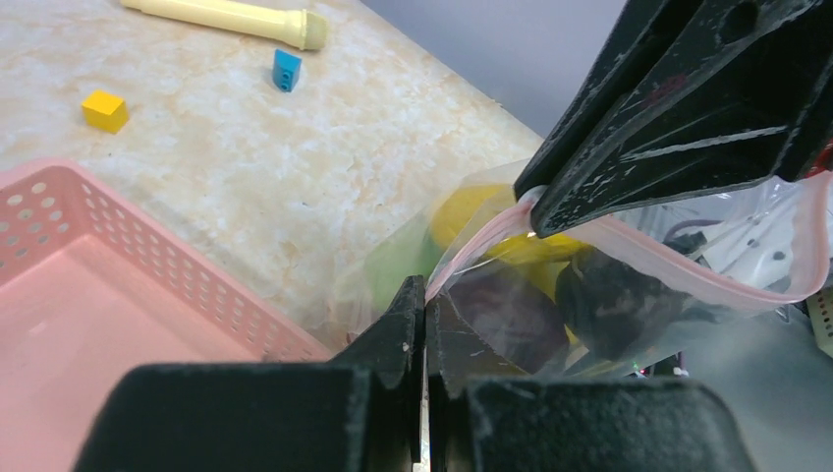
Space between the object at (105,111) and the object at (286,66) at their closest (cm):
16.3
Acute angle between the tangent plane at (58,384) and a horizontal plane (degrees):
1
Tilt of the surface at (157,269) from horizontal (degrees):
85
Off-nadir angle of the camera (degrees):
39
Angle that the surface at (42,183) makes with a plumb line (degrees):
8
